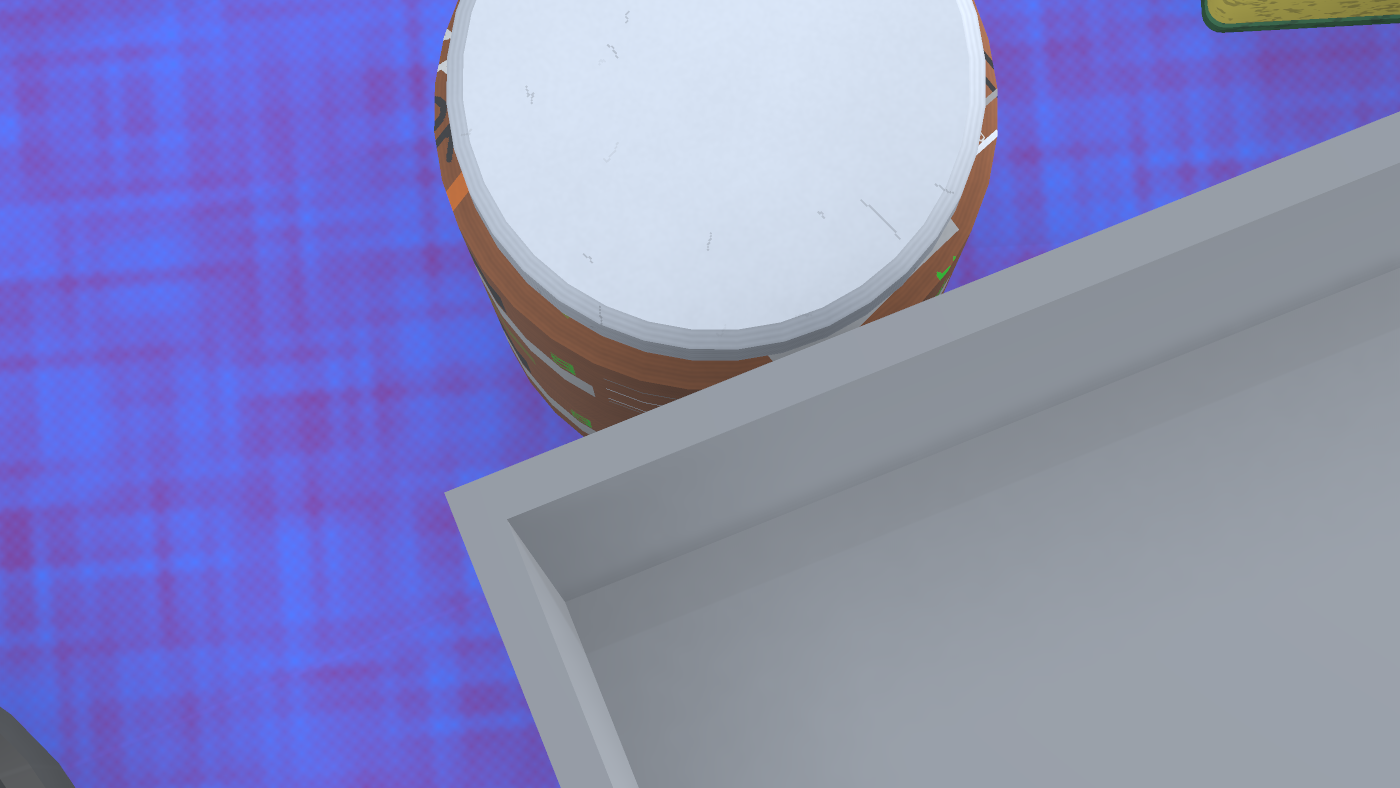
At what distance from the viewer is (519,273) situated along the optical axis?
452 millimetres

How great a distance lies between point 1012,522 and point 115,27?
0.16 m

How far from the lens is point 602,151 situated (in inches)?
17.36

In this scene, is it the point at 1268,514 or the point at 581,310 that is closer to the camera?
the point at 581,310

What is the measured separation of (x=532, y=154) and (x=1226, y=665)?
0.603 feet

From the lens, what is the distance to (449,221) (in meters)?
0.59

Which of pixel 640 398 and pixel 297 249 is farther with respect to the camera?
pixel 297 249

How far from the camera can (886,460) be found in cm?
55.7

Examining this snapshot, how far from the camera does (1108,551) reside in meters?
0.58

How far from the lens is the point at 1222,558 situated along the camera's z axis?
58.2 centimetres

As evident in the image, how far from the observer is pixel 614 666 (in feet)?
1.91

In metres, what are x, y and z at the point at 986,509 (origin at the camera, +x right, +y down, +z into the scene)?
(0.043, 0.017, 0.583)

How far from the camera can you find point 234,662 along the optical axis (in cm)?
58.4

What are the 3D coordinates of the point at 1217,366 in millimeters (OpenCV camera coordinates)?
(78, -4, 586)

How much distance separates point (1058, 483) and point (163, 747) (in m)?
0.14

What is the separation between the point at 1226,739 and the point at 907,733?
48 millimetres

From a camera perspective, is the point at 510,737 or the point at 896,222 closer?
the point at 896,222
